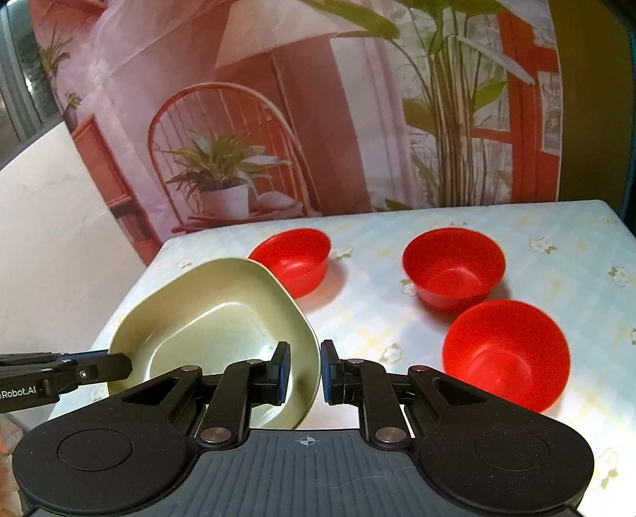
How far from the surface at column 370, row 32 is the surface at column 538, row 214?
around 40.0 cm

Where along the depth axis is the surface at column 377, row 357, counting from the camera?
around 29.2 cm

Tell me if the surface at column 223, row 294 is nearer to the camera than 9 cm. Write 1 for yes and 0 for no.
0

Find which of the surface at column 538, row 214 and the surface at column 372, row 462 lies farther from the camera.
the surface at column 538, row 214

How far away does the surface at column 380, row 481 sit from the point where this was shot?
around 4.4 cm

Find the depth of the surface at column 370, row 32.
around 34.3 cm

What's the depth of the surface at column 79, row 206 in this frame?
around 85.0 cm

